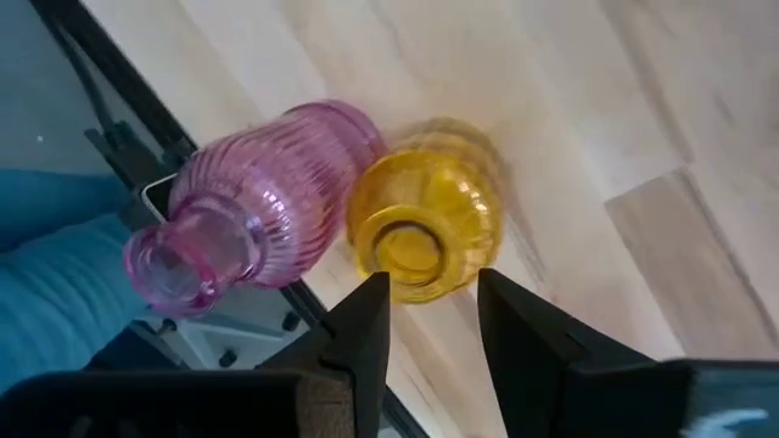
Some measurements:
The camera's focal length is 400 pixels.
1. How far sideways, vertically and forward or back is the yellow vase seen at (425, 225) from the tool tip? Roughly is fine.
0.00 m to the left; 0.01 m up; 0.03 m forward
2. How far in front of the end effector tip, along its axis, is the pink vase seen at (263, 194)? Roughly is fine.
0.04 m
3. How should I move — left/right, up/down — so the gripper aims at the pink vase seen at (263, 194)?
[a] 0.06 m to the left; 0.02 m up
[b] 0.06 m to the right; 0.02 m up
a
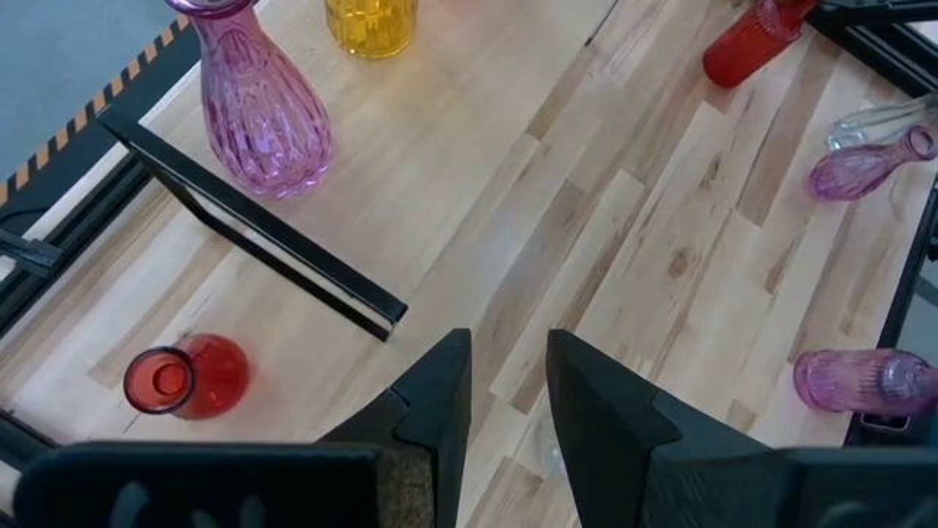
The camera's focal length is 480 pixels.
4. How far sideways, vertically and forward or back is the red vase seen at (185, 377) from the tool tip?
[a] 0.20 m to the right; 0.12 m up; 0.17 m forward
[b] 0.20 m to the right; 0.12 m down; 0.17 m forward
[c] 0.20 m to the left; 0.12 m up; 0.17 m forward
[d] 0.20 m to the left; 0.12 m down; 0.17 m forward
d
